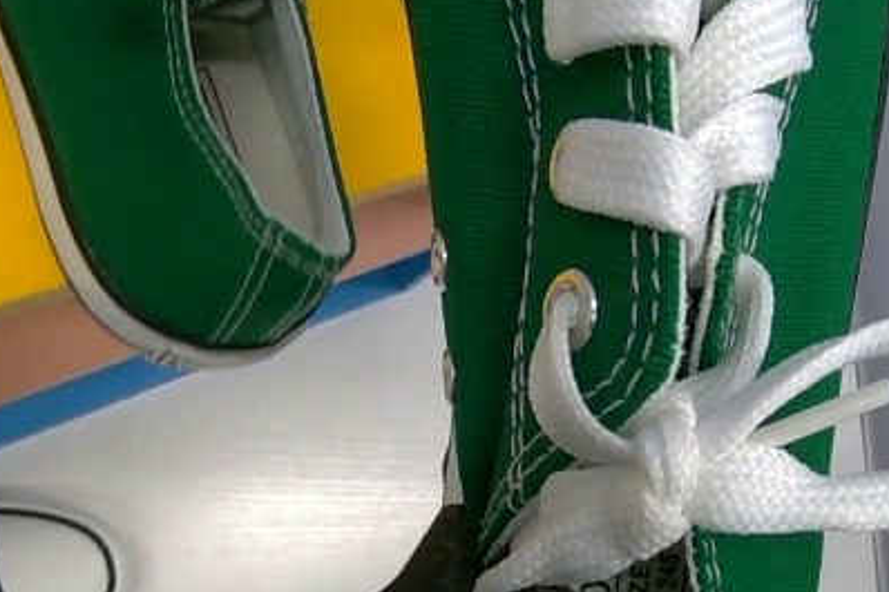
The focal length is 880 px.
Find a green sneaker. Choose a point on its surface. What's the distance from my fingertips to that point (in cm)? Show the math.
Where the fingertips would meet: at (492, 525), depth ≈ 14.9 cm
Green sneaker: at (150, 43), depth ≈ 18.8 cm
Ahead = object depth − fingertip depth = 18.8 − 14.9 = 3.9 cm
Right of the fingertips ≈ -7.6 cm
Down from the fingertips ≈ -10.0 cm
Distance = √(ahead² + right² + down²) = √(3.9² + (-7.6)² + (-10.0)²) = 13.2 cm
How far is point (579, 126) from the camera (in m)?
0.104
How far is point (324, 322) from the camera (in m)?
0.541
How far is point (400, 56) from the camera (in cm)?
27.4
